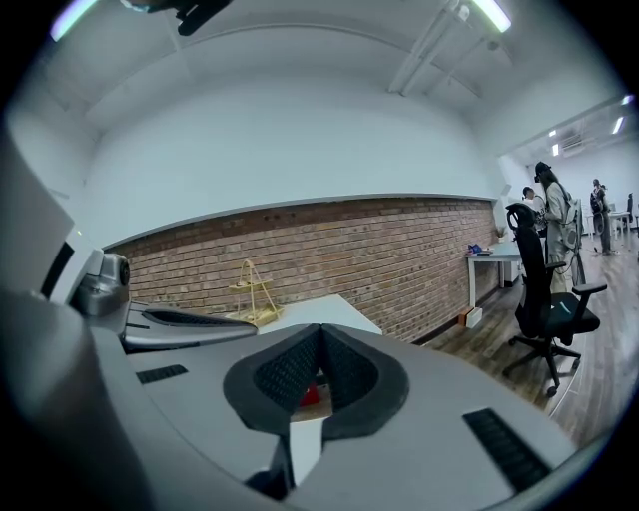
Please tell me the depth of the spot at (410,216) as seen from the camera. Use a full sentence. The distance between the lens and the spot at (410,216) is 1244 mm.
What's the distance to the spot at (363,215) from the camera position? Use a full sentence. In this image, the depth of the spot at (363,215) is roughly 1160 mm.
For my depth test, please say which of the spot at (450,197) and the spot at (341,304) is the farther object. Use a full sentence. Of the spot at (450,197) and the spot at (341,304), the one with the larger depth is the spot at (450,197).
Kindly provide the distance between the spot at (410,216) and the spot at (341,304). Use a full sentence. Measured in 3D, the distance from the spot at (410,216) to the spot at (341,304) is 1023 mm.
